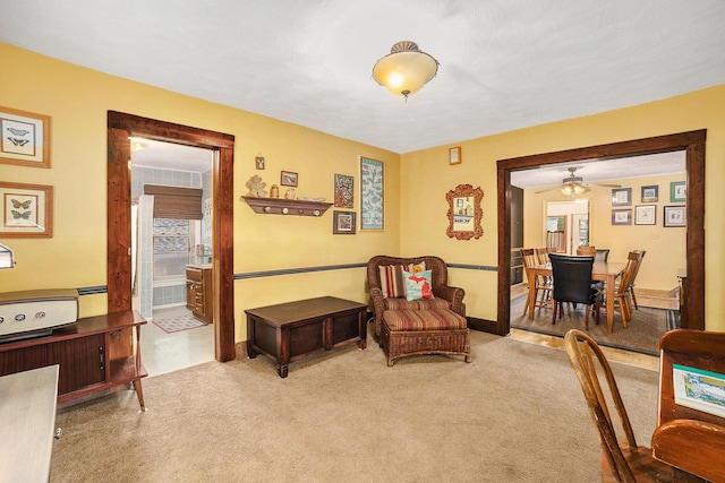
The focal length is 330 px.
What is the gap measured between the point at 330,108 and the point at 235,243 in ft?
5.42

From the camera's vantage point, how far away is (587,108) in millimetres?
3246

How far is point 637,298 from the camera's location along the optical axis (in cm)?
617

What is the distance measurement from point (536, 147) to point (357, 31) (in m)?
2.71

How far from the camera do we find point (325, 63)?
2406 millimetres

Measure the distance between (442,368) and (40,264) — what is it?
10.7ft

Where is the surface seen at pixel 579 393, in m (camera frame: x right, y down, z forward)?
(1.71, 1.19, 2.57)

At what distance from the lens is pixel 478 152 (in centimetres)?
424

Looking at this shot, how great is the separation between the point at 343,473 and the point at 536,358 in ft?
7.94

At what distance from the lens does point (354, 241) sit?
4445 millimetres

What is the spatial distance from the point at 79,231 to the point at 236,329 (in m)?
1.53

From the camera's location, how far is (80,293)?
244 centimetres

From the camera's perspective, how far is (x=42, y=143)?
2293mm

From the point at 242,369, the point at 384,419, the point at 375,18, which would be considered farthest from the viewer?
the point at 242,369

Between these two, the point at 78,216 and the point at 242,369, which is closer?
the point at 78,216

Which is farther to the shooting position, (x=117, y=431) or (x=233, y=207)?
(x=233, y=207)

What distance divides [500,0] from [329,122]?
224 centimetres

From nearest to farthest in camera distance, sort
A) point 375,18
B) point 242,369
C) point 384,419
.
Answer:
point 375,18 → point 384,419 → point 242,369

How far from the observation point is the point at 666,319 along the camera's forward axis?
4.65 m

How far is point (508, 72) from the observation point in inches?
99.9

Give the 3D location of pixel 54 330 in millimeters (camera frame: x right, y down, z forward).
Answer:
(-1984, 577, 2107)

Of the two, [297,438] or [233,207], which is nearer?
[297,438]

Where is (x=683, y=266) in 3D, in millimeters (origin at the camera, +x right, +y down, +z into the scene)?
(6141, 477, 6246)
